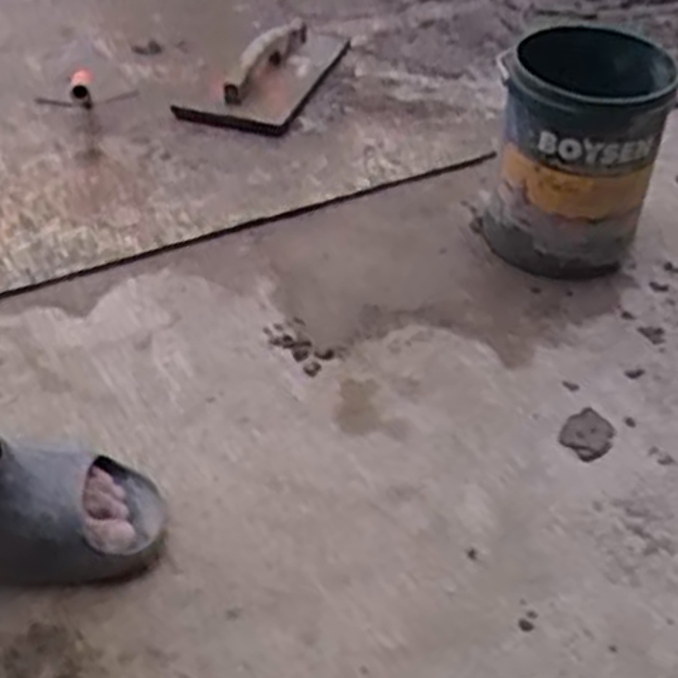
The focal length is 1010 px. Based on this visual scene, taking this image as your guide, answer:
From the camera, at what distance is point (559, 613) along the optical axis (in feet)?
2.473

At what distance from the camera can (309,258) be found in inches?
43.27

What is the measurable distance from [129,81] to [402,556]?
0.852m

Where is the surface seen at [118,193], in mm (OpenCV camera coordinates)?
(-255, -168, 1181)

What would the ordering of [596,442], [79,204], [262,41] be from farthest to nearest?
[262,41] > [79,204] > [596,442]

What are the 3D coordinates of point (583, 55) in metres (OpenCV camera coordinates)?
(0.256, -0.295, 1.056)

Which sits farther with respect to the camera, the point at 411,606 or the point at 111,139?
the point at 111,139

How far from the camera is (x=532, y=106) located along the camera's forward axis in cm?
98.9

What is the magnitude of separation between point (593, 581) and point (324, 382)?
315 mm

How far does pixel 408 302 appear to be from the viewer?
1051mm

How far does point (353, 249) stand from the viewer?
1.108 meters

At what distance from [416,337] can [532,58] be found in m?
0.294

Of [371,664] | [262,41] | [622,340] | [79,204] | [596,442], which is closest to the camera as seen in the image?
[371,664]

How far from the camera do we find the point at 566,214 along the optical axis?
1.021m

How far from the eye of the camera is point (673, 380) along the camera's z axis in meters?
0.961

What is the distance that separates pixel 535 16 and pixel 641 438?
0.899 meters

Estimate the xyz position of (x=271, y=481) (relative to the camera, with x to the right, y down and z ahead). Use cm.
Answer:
(-5.7, 12.1, 85.1)

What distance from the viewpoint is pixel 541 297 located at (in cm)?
106.7

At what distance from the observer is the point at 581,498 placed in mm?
841

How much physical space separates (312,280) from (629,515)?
0.421 meters

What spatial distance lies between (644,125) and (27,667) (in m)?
0.732

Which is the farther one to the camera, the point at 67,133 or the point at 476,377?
the point at 67,133

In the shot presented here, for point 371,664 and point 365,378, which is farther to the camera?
point 365,378
